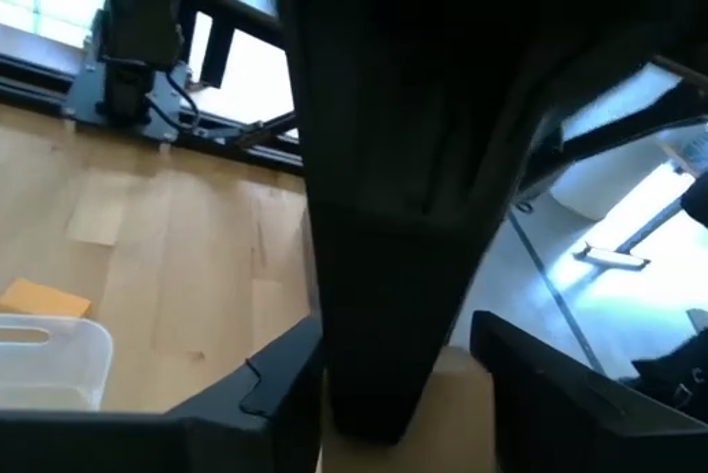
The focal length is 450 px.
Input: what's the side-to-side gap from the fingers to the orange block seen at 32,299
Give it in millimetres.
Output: 292 mm left
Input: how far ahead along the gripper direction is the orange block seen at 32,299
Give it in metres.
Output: Around 0.241 m
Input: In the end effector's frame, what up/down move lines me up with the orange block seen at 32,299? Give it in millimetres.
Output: 110 mm down
